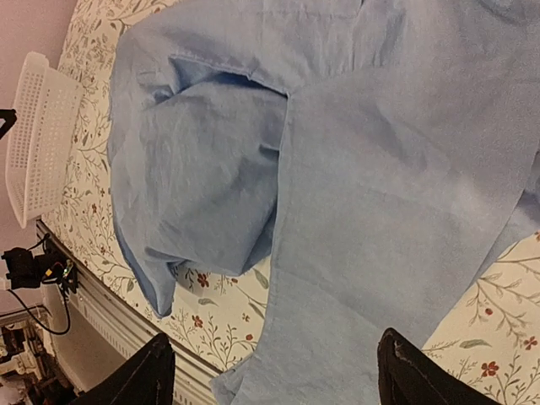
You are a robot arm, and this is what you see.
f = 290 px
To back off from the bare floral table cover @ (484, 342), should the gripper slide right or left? Left
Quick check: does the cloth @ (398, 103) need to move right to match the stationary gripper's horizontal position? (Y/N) N
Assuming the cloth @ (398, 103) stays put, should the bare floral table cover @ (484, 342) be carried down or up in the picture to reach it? Up
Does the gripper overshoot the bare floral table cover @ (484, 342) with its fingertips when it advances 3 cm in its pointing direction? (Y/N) N
